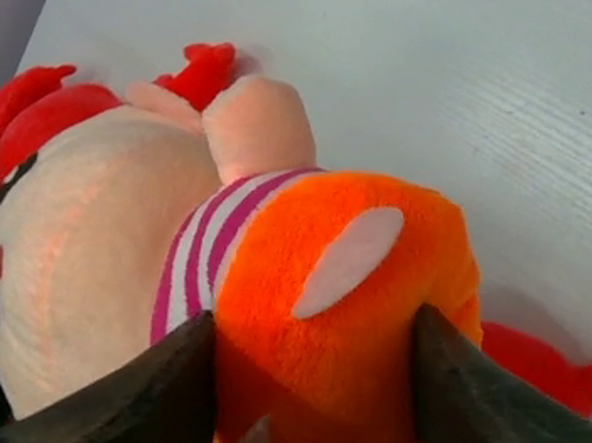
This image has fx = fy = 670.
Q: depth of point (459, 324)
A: 5.8 inches
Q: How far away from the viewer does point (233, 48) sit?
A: 18.4 inches
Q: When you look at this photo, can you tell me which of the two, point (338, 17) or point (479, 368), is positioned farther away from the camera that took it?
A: point (338, 17)
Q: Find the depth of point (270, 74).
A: 18.4 inches
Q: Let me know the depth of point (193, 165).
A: 7.2 inches
